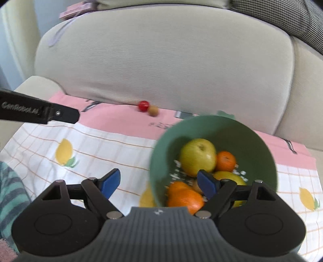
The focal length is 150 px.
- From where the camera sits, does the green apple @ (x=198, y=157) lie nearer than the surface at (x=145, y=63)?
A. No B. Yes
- B
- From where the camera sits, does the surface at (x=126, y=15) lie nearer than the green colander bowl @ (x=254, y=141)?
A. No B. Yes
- A
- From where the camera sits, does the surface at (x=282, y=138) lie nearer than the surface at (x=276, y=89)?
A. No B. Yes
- A
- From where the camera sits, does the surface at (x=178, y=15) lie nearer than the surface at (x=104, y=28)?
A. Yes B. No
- A
